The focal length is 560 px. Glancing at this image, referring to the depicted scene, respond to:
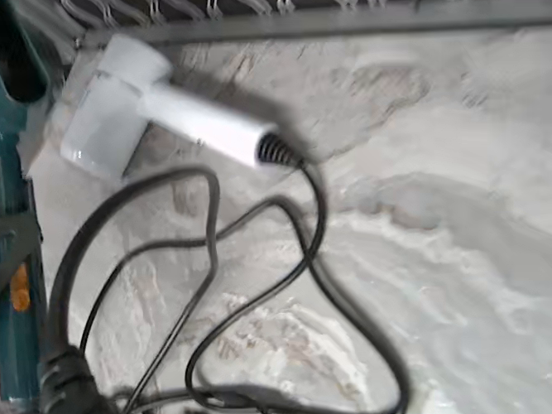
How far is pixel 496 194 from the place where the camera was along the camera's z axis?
35.8 centimetres

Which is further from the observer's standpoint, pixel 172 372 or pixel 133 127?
pixel 133 127

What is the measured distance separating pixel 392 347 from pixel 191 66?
292 mm

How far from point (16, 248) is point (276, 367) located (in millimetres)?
179

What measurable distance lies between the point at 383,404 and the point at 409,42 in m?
0.221

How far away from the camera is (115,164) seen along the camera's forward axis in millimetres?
497

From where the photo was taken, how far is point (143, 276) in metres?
0.460

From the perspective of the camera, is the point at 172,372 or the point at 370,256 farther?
the point at 172,372

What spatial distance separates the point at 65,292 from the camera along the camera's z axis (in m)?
0.159

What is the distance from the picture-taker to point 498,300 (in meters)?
0.341

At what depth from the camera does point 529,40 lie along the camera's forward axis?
38.0cm

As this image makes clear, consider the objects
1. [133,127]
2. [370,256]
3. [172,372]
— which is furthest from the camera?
[133,127]

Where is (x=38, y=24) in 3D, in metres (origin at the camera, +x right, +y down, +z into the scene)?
(-0.283, -0.204, 0.609)

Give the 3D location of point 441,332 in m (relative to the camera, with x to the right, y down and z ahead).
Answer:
(0.082, 0.060, 0.347)

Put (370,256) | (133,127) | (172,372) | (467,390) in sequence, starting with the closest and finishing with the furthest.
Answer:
1. (467,390)
2. (370,256)
3. (172,372)
4. (133,127)

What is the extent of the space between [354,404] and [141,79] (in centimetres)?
28.8

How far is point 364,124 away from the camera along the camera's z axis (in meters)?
0.411

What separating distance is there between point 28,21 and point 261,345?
44.9 centimetres

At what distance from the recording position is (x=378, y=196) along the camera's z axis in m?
0.389

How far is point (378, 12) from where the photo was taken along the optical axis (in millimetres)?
456

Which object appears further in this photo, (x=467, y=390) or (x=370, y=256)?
(x=370, y=256)

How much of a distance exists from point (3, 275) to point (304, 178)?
218 mm

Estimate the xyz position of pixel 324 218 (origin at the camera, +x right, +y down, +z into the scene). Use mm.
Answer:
(27, 5, 400)
